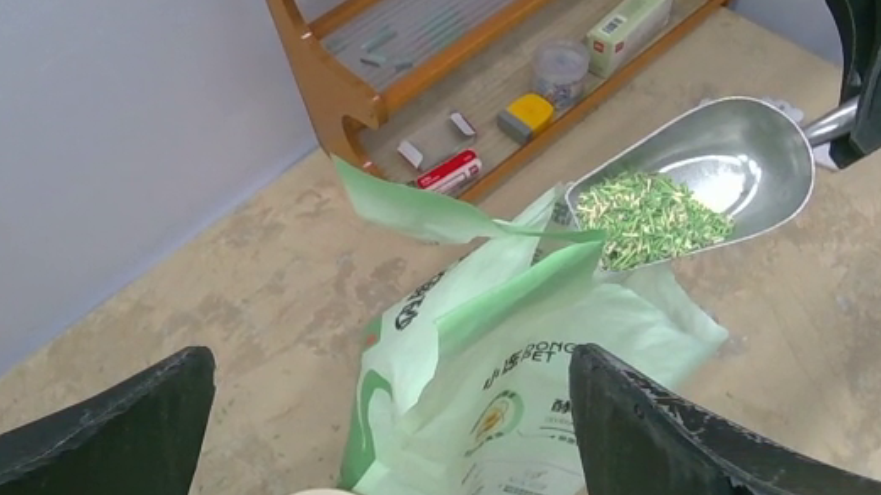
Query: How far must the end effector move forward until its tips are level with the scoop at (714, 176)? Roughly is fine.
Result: approximately 21cm
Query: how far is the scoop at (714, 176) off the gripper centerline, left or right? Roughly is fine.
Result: right: 18cm
